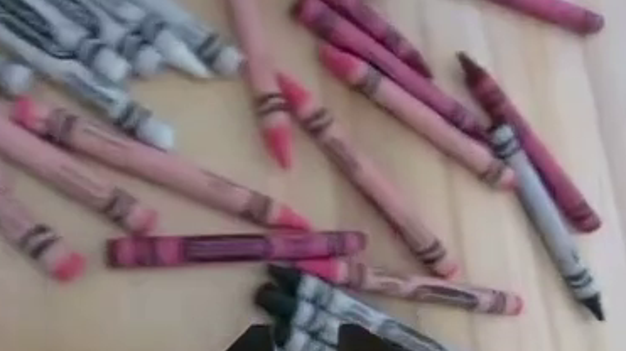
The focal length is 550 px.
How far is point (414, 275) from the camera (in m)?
0.186
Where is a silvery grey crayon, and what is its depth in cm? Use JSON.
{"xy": [537, 201], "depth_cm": 21.3}
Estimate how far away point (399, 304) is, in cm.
18.7
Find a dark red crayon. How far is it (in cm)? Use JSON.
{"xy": [157, 252], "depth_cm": 15.2}
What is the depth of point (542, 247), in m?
0.218
